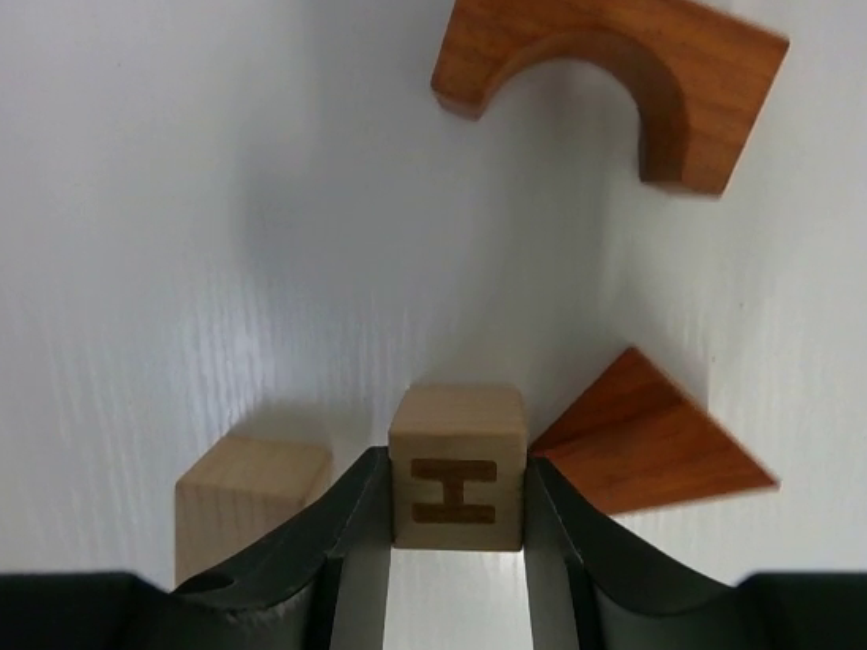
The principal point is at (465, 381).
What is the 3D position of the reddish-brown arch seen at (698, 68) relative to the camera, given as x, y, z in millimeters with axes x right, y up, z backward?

(42, 56, -111)

